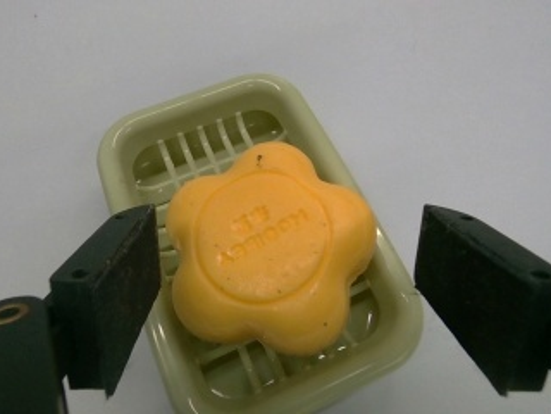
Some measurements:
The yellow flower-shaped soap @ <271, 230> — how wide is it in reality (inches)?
2.3 inches

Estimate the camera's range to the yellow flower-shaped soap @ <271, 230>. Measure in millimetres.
105 millimetres

